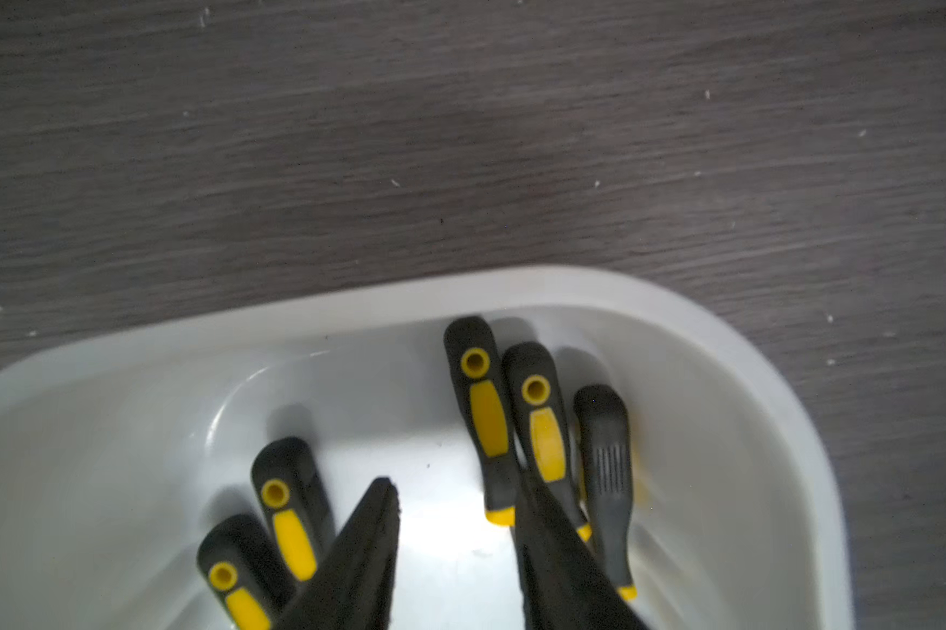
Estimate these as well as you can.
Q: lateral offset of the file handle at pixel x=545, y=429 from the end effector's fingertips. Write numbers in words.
Right by three centimetres.

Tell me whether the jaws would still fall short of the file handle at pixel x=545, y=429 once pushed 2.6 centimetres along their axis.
No.

